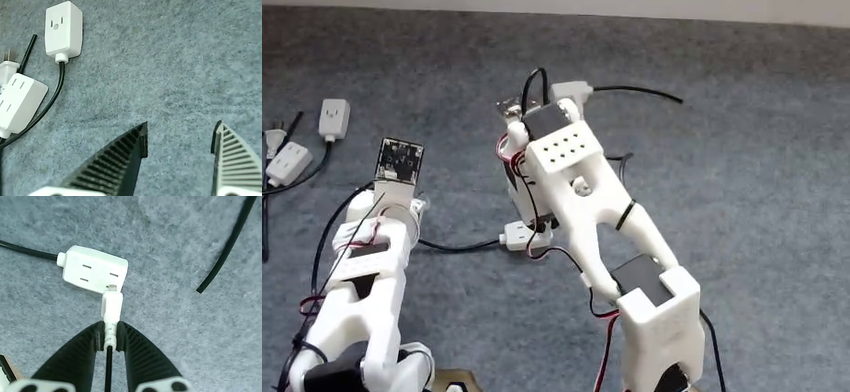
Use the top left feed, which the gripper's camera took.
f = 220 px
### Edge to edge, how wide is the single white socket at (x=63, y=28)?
1.3 inches

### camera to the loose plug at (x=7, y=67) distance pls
8.5 inches

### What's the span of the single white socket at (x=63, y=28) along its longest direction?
2.2 inches

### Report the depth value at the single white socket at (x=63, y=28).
7.8 inches

